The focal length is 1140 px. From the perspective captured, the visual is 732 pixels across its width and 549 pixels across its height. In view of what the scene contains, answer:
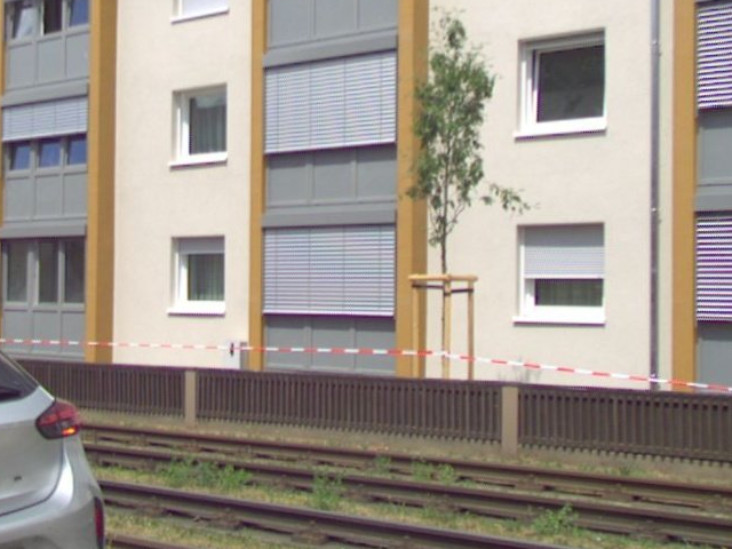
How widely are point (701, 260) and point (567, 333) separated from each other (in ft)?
7.12

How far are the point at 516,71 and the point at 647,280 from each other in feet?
11.6

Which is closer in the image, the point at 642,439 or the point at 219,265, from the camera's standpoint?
the point at 642,439

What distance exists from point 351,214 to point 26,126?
25.6ft

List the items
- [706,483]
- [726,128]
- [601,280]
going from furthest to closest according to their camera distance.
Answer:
1. [601,280]
2. [726,128]
3. [706,483]

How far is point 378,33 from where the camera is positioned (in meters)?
18.2

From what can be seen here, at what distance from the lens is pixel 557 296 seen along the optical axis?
17.6 metres

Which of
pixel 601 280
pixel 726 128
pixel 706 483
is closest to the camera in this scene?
pixel 706 483

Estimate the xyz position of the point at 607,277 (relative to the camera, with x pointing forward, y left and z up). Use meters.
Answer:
(16.72, -3.24, -0.03)

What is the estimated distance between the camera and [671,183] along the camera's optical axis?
53.5 ft

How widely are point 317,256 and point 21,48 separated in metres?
8.42

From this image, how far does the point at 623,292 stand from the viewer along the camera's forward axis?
54.4 feet

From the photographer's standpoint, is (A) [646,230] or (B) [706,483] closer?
(B) [706,483]

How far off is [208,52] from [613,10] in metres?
7.21

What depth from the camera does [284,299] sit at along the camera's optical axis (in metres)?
18.9

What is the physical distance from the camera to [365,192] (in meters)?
18.3

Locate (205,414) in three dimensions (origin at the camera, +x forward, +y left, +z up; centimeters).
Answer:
(2075, 296, -249)

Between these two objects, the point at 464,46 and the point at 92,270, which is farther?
the point at 92,270

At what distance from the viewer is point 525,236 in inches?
688

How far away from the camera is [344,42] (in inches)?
728

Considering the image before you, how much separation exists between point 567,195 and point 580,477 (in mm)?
7477

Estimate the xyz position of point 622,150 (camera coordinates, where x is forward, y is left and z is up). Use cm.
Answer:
(1666, -344, 166)

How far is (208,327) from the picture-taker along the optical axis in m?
20.3
